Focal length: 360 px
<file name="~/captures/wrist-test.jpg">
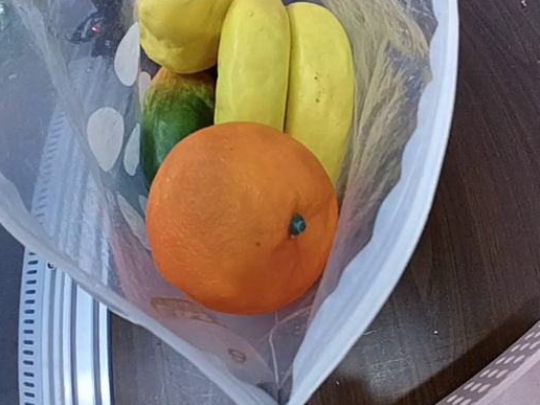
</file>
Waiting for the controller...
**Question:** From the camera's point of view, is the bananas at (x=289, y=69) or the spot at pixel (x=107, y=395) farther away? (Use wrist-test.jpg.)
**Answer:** spot at pixel (x=107, y=395)

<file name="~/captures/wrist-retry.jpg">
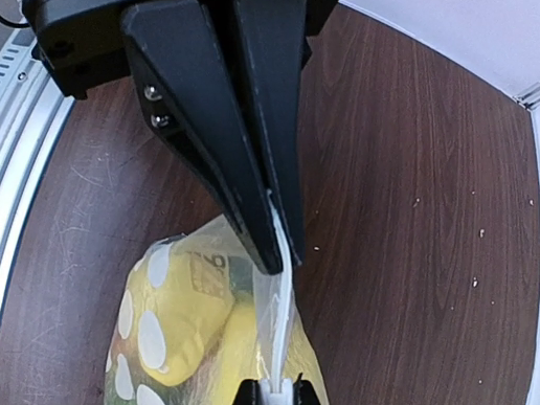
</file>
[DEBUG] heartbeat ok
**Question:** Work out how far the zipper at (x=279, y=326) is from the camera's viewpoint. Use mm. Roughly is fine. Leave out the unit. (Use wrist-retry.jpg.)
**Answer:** 88

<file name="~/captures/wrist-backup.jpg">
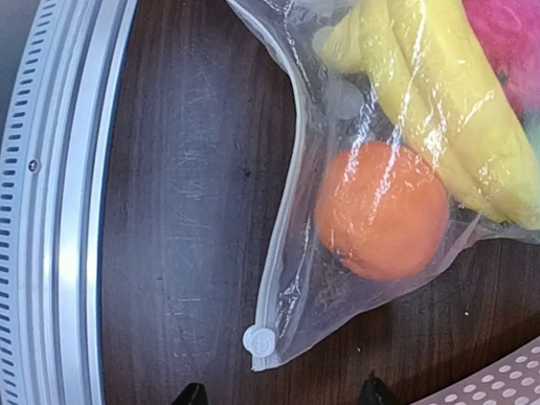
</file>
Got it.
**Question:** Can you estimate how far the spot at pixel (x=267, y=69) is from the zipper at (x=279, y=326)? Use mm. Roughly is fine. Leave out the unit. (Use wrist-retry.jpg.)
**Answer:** 65

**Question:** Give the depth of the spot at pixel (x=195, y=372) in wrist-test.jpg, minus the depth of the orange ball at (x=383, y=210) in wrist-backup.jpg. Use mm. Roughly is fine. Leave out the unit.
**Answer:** 100

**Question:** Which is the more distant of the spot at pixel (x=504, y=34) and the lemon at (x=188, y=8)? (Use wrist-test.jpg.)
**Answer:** spot at pixel (x=504, y=34)

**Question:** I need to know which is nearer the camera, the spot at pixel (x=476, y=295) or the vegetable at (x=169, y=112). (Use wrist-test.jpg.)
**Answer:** vegetable at (x=169, y=112)

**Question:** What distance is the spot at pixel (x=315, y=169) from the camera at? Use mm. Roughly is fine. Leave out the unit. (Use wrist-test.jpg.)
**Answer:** 127

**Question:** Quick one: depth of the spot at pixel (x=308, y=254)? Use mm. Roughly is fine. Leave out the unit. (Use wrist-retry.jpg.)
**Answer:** 356

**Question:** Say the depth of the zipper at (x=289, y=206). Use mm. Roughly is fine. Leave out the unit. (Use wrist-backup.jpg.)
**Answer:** 236

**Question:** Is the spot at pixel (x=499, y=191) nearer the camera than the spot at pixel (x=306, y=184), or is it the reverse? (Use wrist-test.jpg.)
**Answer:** spot at pixel (x=306, y=184)

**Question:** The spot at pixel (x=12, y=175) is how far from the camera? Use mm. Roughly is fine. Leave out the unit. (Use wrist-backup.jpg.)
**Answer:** 265

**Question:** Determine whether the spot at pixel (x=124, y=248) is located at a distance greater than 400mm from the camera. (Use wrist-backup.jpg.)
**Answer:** nope

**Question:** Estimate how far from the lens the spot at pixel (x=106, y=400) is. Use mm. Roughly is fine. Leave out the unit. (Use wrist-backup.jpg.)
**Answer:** 238

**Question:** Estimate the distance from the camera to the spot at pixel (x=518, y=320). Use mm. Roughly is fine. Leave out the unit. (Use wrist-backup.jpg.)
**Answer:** 213

